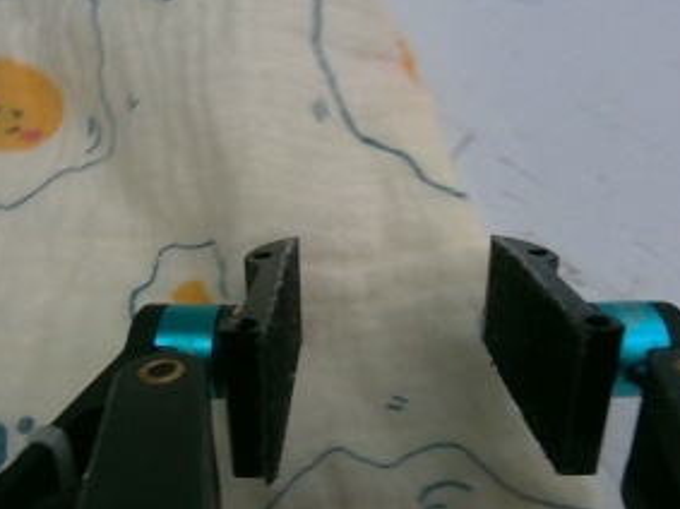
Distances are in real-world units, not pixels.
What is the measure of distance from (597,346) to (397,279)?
0.128 ft

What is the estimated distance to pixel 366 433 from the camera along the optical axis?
8.7 cm

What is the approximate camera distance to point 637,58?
165mm

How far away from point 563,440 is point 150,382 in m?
0.056

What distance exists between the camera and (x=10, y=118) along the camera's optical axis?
0.403 feet

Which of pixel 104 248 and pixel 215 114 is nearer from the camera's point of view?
pixel 104 248

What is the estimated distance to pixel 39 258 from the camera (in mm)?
100

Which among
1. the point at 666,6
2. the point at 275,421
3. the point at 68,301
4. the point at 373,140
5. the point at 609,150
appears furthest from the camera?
the point at 666,6

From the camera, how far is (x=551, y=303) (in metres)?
0.075

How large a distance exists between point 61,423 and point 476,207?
102 mm

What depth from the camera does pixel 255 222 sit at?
104mm

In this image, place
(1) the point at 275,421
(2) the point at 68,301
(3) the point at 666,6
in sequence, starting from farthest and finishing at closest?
(3) the point at 666,6 → (2) the point at 68,301 → (1) the point at 275,421

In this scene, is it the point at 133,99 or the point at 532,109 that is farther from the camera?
the point at 532,109

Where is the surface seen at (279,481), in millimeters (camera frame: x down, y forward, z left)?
(37, 84, 10)

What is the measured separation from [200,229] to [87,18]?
0.085 meters

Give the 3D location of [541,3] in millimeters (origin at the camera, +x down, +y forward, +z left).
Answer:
(-85, 176, -68)

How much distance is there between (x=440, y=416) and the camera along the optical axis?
0.290 feet

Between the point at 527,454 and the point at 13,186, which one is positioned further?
the point at 13,186

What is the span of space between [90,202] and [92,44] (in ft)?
0.187

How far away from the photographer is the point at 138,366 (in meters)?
0.067

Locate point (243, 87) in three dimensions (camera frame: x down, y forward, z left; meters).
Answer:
(-0.042, 0.130, 0.024)

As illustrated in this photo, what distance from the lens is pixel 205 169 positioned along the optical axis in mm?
114

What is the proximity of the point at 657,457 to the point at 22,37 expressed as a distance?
0.561 feet
